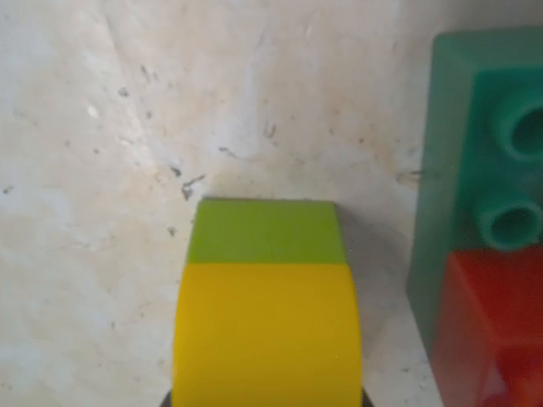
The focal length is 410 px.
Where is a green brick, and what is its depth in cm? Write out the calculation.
Pixel: (245, 232)
Endpoints: (192, 231), (340, 231)
Apparent span = 340 − 192 = 148 px
Physical span ≈ 3.0 cm
Depth = focal length × physical span ÷ apparent span = 410 × 3.0 ÷ 148 = 8.3 cm
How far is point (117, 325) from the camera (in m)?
0.115
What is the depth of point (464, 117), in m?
0.065
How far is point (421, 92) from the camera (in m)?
0.078
